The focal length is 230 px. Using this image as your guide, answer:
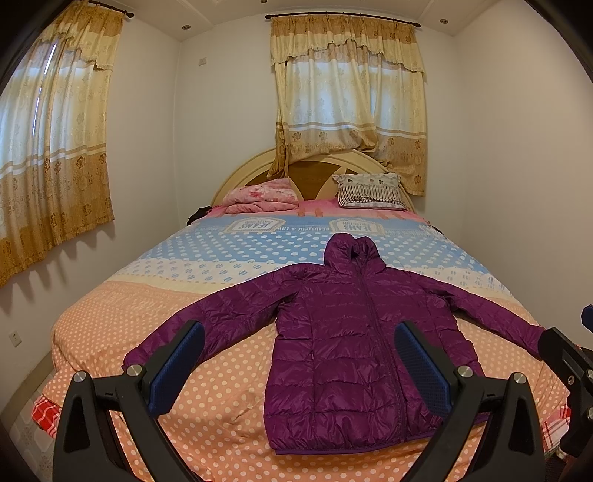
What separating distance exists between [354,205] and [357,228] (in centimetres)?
56.3

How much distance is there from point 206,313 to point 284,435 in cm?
32.5

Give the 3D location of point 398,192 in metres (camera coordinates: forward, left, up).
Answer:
(1.756, -0.853, 0.525)

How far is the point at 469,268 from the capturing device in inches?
29.45

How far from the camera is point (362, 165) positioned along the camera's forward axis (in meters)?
1.865

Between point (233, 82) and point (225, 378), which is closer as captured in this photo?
point (225, 378)

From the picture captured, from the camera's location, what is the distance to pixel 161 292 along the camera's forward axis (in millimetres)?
642

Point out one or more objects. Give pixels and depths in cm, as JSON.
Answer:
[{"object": "big bed", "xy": [122, 319], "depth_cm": 49.7}]

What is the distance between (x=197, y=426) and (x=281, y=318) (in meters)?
0.297

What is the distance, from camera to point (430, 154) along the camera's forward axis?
1.748 metres

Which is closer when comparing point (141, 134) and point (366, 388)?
point (366, 388)

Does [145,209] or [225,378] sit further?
[145,209]

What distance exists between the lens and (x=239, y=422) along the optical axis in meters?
0.289

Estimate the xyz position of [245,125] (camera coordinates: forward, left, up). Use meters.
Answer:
(1.880, 0.473, 1.206)

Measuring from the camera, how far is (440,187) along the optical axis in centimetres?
184.5

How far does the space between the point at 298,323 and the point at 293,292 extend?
128 millimetres

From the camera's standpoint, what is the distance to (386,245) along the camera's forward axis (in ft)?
3.219

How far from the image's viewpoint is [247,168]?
2.019 m
